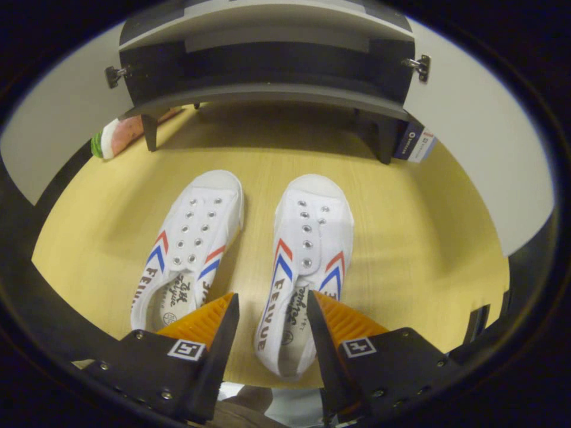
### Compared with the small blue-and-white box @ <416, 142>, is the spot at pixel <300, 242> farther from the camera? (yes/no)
no

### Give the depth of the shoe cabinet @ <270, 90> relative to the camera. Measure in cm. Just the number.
20.6

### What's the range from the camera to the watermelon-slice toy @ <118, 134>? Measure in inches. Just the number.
9.9

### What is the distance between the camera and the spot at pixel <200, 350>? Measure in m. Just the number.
0.059

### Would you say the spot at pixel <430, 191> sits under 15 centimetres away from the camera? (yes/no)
no

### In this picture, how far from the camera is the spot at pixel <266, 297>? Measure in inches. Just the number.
7.0

